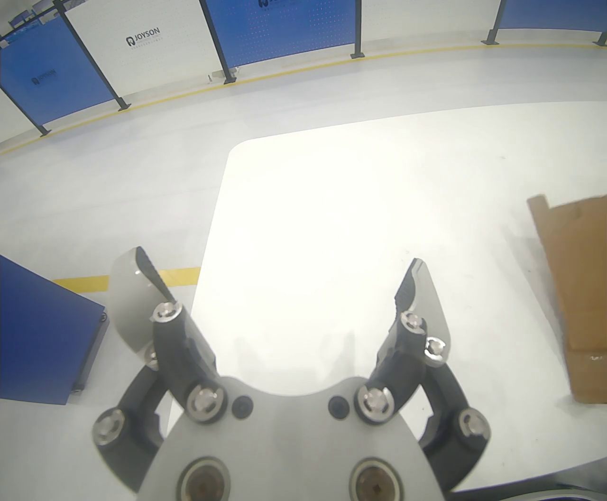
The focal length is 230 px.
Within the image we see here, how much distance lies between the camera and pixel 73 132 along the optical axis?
281.3 centimetres

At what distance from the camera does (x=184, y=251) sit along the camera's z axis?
1374 millimetres

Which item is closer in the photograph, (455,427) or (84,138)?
(455,427)

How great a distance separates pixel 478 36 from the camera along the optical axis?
2.18 meters

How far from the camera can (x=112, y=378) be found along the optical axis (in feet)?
3.49

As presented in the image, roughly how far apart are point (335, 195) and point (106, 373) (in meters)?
1.42

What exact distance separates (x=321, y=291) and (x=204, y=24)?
322.5 centimetres

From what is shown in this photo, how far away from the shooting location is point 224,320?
0.971 ft

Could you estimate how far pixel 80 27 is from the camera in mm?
2127

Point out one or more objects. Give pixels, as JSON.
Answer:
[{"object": "carton", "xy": [576, 283]}]

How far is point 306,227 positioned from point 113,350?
1357mm

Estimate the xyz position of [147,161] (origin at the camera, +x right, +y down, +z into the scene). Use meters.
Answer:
(-1.335, -0.809, 2.000)

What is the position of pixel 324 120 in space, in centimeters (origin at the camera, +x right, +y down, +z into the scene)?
(24.3, -106.1, 182.9)

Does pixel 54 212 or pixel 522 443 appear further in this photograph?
pixel 54 212

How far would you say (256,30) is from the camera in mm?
2240

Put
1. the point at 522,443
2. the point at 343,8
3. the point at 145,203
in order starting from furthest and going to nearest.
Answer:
the point at 343,8
the point at 145,203
the point at 522,443

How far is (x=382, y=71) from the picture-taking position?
2143mm

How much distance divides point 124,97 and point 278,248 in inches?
155.57
